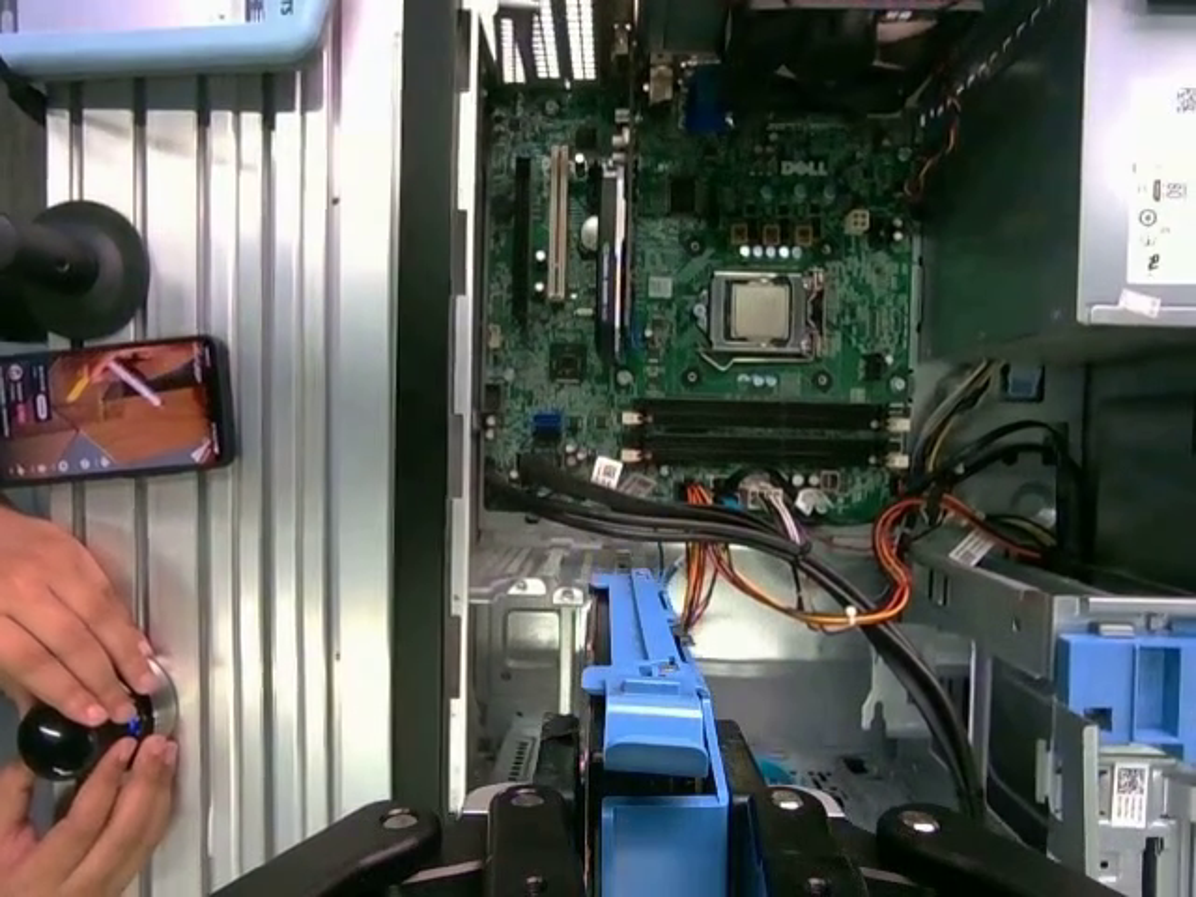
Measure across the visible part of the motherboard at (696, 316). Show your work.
True span ≈ 20.6 cm
Edges: (689, 478), (705, 112)
Span in pixels = sqrt((705 - 689)^2 + (478 - 112)^2) = 366 px
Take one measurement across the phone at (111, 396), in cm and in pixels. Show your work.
True span ≈ 7.6 cm
Edges: (107, 346), (119, 474)
Span in pixels = sqrt((119 - 107)^2 + (474 - 346)^2) = 129 px
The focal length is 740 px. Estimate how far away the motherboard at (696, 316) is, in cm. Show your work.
Depth = focal length * true span / span in pixels = 740 * 20.6 / 366 = 41.7 cm
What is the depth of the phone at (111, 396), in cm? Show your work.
Depth = focal length * true span / span in pixels = 740 * 7.6 / 129 = 43.6 cm
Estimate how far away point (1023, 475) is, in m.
0.430
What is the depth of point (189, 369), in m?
0.432
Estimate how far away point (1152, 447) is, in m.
0.376
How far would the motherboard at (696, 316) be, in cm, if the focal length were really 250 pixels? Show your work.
Depth = focal length * true span / span in pixels = 250 * 20.6 / 366 = 14.1 cm
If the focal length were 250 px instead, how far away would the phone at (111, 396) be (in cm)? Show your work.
Depth = focal length * true span / span in pixels = 250 * 7.6 / 129 = 14.7 cm
